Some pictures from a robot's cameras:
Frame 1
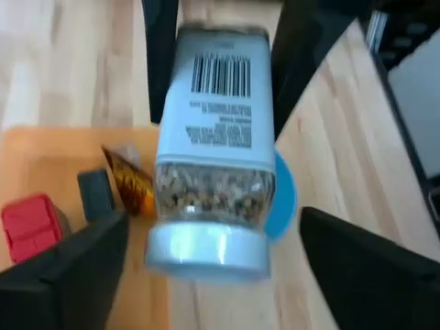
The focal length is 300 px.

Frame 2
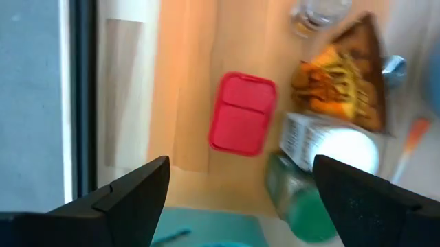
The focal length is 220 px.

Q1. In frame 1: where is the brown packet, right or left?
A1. left

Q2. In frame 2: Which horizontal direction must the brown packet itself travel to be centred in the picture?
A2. left

